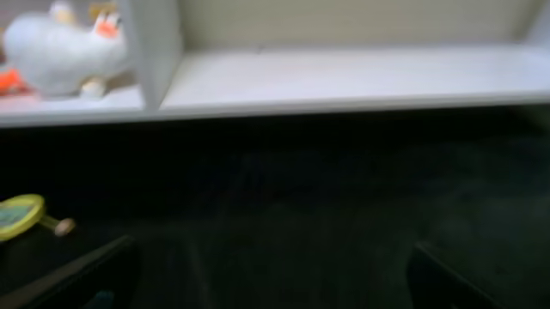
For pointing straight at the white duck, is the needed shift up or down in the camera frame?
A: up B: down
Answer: A
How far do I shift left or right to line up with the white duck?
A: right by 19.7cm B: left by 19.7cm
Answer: B
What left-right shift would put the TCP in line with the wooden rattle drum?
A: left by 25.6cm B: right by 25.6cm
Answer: A
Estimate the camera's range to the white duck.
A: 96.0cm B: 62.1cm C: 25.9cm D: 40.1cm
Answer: C
